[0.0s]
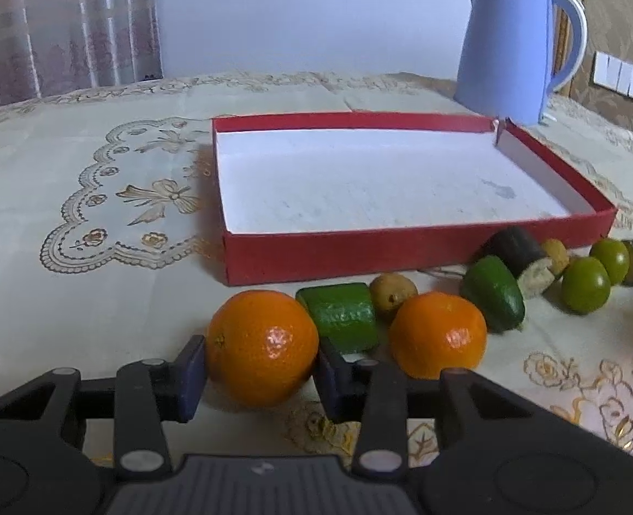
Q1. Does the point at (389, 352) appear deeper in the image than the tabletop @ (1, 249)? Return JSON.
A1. {"result": false}

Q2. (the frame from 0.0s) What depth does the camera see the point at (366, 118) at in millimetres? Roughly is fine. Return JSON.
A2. {"result_mm": 373}

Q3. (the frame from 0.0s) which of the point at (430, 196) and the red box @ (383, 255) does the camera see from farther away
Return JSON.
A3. {"result": "point at (430, 196)"}

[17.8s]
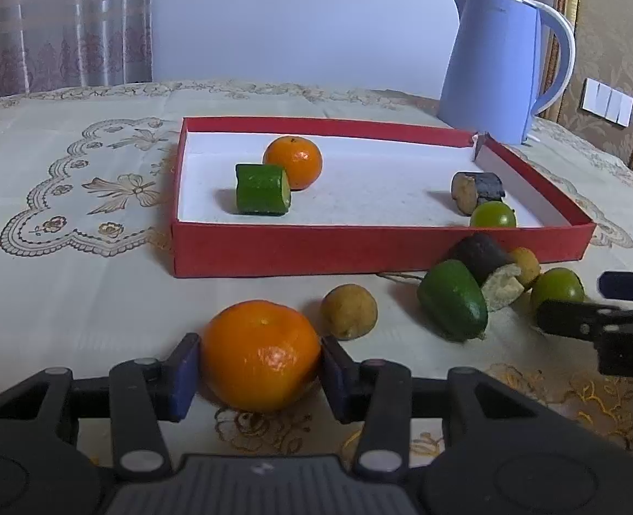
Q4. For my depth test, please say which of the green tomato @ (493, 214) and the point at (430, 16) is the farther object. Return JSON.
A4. {"result": "point at (430, 16)"}

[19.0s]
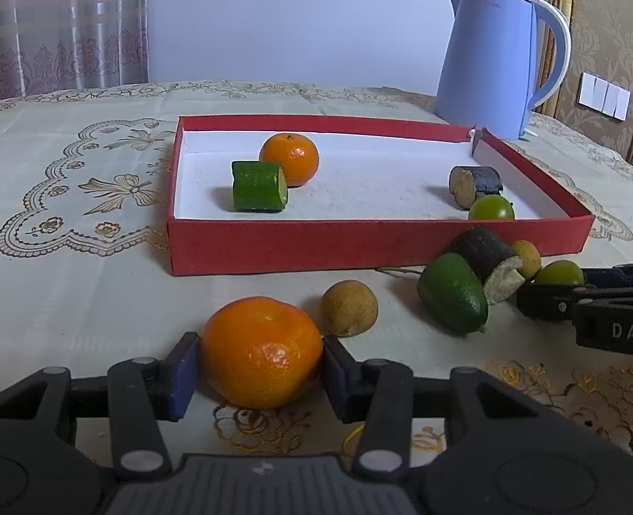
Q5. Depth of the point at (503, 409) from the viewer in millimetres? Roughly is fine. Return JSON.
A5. {"result_mm": 82}

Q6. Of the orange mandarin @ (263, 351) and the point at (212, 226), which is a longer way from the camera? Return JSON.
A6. {"result": "point at (212, 226)"}

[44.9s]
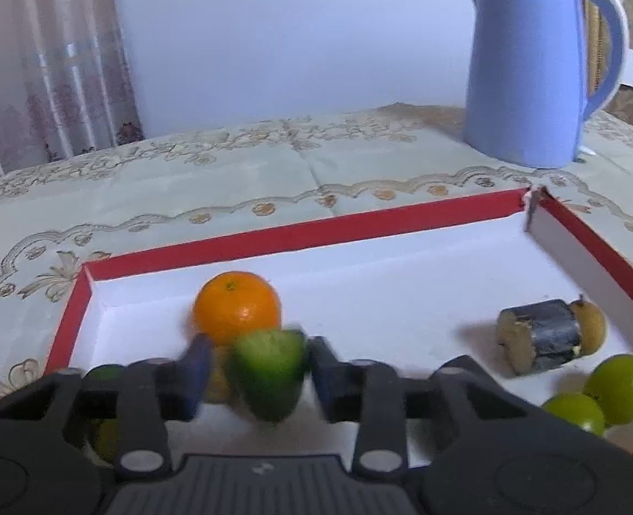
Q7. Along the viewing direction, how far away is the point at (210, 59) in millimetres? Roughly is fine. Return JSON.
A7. {"result_mm": 1008}

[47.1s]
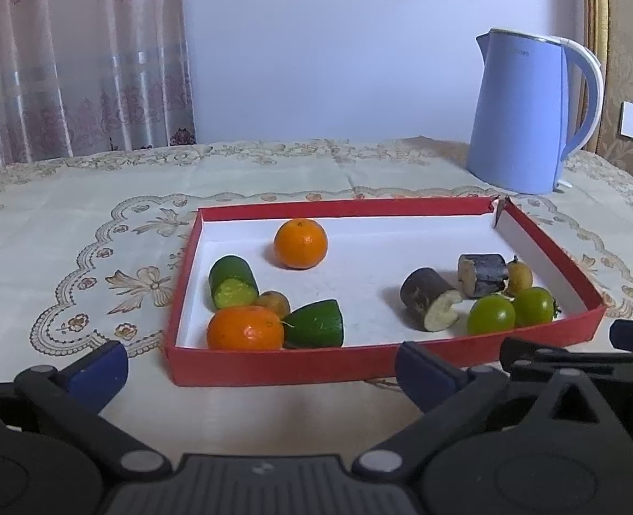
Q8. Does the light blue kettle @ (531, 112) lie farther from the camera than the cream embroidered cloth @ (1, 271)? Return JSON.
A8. {"result": true}

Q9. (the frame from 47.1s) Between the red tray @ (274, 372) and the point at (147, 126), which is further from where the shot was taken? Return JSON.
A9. {"result": "point at (147, 126)"}

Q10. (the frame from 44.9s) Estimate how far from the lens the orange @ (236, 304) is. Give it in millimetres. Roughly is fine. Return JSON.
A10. {"result_mm": 181}

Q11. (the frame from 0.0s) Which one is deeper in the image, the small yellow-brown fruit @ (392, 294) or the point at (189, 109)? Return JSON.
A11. {"result": "point at (189, 109)"}

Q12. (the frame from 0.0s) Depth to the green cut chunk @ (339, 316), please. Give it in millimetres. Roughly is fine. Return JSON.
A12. {"result_mm": 175}

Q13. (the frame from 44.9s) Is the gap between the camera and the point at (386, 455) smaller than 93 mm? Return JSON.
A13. {"result": true}

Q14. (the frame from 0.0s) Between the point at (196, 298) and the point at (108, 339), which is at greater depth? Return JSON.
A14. {"result": "point at (196, 298)"}

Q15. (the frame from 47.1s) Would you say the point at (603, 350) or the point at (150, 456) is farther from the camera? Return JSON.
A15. {"result": "point at (603, 350)"}

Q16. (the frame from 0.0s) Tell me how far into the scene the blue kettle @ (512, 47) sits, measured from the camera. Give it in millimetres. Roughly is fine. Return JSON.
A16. {"result_mm": 489}

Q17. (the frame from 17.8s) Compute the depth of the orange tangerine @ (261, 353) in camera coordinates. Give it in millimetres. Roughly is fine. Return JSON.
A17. {"result_mm": 126}

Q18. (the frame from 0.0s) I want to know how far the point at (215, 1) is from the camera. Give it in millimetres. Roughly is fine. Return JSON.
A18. {"result_mm": 1053}

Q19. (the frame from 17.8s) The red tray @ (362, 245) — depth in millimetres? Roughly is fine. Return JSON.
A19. {"result_mm": 218}

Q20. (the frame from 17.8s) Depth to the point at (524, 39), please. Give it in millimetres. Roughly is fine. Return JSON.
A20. {"result_mm": 480}

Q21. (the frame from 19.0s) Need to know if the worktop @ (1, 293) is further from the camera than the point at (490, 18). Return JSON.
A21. {"result": false}

